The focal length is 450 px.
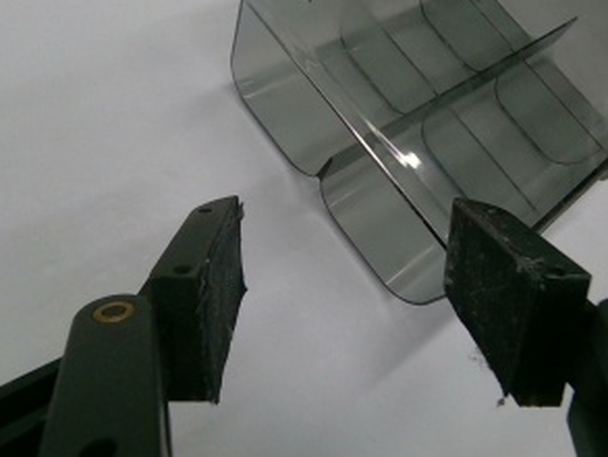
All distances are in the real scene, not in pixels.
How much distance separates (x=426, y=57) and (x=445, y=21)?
3.3 centimetres

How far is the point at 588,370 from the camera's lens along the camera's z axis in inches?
2.85

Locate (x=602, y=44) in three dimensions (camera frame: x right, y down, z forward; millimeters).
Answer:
(154, -95, 231)

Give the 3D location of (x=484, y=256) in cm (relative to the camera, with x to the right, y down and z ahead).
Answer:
(3.6, 0.6, 8.9)

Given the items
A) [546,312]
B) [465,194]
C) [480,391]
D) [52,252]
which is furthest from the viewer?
[465,194]

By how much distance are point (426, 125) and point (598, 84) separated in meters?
0.12

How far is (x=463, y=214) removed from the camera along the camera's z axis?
3.82 inches

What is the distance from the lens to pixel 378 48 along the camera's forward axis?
21.9 centimetres

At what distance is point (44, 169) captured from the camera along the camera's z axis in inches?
6.09

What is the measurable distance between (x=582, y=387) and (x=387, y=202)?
0.392ft

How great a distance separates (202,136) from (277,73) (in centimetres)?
4.1

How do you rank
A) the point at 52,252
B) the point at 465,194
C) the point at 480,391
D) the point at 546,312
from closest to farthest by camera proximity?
the point at 546,312
the point at 52,252
the point at 480,391
the point at 465,194

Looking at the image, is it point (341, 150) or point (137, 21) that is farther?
point (137, 21)

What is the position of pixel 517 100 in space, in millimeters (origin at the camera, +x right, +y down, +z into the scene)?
(110, -66, 231)

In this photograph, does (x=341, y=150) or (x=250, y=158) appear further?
(x=250, y=158)

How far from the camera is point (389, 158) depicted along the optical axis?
0.451ft

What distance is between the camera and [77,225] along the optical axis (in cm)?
15.1

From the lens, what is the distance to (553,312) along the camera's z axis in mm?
74

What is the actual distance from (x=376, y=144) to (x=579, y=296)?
0.253ft

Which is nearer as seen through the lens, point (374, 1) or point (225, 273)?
point (225, 273)

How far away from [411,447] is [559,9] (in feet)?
0.76

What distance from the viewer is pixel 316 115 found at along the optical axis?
151mm

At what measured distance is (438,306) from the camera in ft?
0.58
